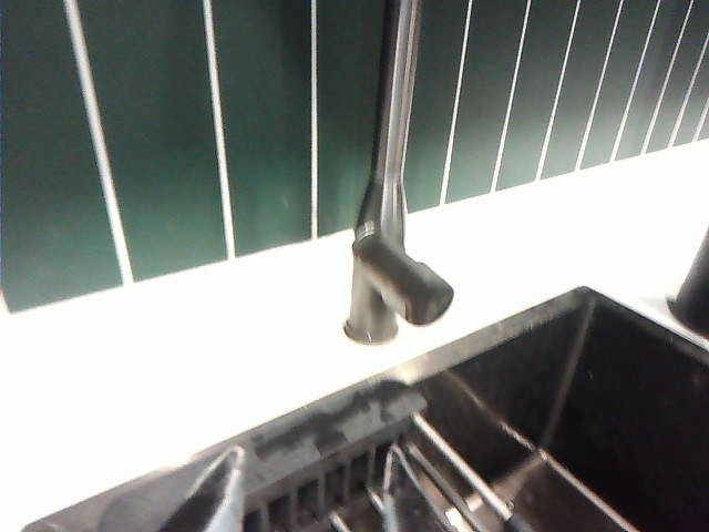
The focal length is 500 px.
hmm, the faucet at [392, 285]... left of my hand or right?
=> right
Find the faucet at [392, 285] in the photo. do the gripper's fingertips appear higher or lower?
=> lower
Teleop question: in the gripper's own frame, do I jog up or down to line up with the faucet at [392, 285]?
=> down
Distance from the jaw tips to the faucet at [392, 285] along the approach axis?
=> about 8.4 inches
